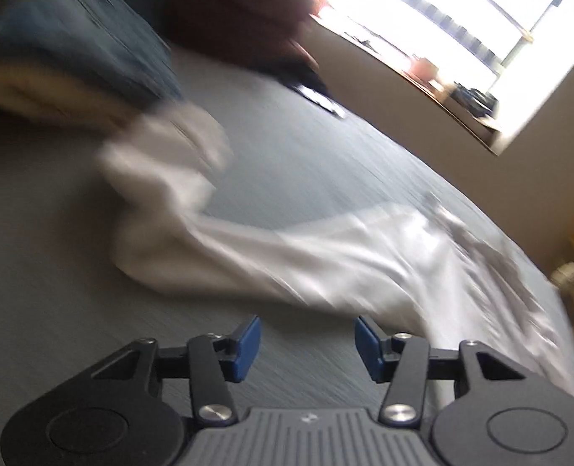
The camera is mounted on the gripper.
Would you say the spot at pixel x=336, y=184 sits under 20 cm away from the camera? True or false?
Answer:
False
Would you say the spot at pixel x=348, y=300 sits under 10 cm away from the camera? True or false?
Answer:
False
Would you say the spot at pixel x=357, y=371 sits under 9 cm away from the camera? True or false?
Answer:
False
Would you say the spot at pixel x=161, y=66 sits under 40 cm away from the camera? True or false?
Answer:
True
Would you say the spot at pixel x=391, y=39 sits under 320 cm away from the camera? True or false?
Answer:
True
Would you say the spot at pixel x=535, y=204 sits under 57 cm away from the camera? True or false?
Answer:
False
